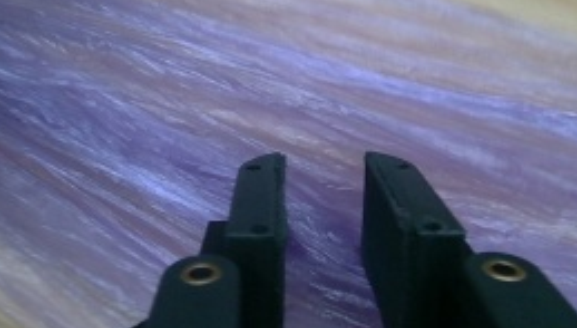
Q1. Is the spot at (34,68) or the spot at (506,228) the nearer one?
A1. spot at (506,228)

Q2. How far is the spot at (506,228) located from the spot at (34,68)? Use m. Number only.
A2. 0.140

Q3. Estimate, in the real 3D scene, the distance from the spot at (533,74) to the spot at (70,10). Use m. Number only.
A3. 0.149

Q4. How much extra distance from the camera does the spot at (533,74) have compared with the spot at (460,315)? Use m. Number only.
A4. 0.078

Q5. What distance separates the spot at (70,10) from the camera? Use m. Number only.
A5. 0.157

